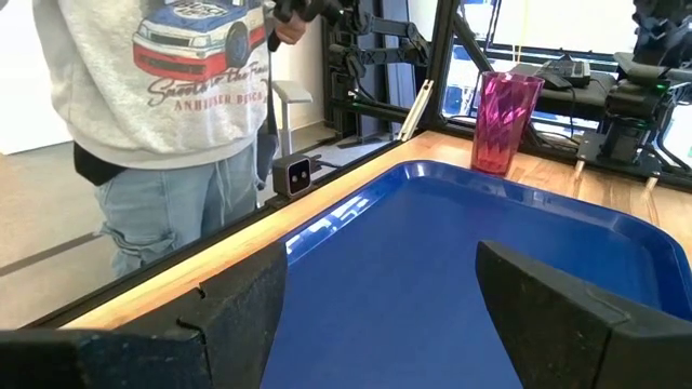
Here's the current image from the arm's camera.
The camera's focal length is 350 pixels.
Compute the depth of the blue tray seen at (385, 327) in camera coordinates. Answer in a sentence.
Answer:
The blue tray lies at roughly 29.9 cm from the camera.
For the blue tray, give the up-or-down offset from the gripper's boresight in the wrist image. Answer in a sentence.
Answer:
Seen from the wrist camera, the blue tray sits off the gripper axis vertically, at 15.5 cm down.
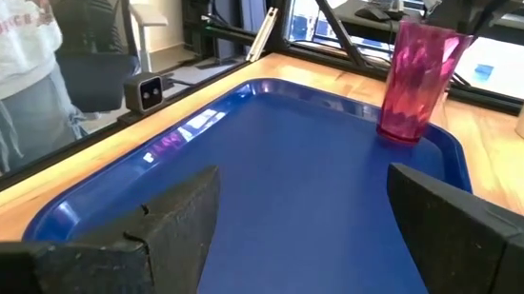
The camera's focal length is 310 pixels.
Compute the depth of the cup seen at (430, 46) in camera coordinates. Answer in a sentence.
Answer:
The cup seen at (430, 46) lies at roughly 38.9 cm from the camera.
For the blue tray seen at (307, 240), give the up-or-down offset from the gripper's boresight in the wrist image. Answer in a sentence.
Answer:
Seen from the wrist camera, the blue tray sits off the gripper axis vertically, at 15.0 cm down.
